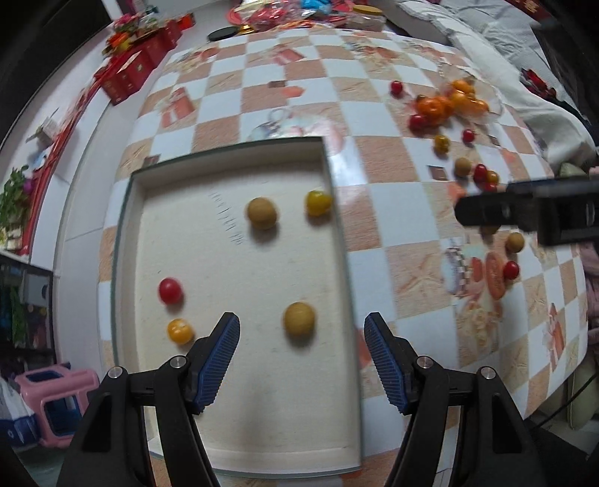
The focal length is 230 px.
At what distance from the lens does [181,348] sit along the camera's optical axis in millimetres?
177

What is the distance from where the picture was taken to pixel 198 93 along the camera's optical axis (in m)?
0.269

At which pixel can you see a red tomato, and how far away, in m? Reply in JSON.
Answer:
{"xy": [170, 289], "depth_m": 0.173}

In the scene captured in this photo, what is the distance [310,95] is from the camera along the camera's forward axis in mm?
255

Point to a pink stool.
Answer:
(56,397)

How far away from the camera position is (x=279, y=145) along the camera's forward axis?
19.9 centimetres

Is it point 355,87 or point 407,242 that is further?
point 355,87

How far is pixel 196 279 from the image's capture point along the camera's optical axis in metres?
0.193

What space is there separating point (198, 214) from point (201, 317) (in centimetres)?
9.9

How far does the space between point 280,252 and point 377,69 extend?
1.143ft

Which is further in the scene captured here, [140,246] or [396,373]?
[140,246]

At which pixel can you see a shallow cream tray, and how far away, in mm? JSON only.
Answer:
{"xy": [127, 240], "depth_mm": 188}

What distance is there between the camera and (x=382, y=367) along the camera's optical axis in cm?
8.2

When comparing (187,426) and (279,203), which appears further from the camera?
(279,203)

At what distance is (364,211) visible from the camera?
0.692ft

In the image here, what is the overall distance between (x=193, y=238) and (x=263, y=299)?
0.090m

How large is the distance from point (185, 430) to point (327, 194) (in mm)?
187

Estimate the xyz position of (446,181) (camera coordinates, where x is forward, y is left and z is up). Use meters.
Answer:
(0.219, -0.166, 0.085)

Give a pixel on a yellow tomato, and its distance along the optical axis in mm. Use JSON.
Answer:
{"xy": [318, 202], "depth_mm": 192}

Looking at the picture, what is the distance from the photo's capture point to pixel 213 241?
0.201 meters

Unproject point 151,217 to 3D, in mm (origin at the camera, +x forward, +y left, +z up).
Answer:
(212, 165, 42)
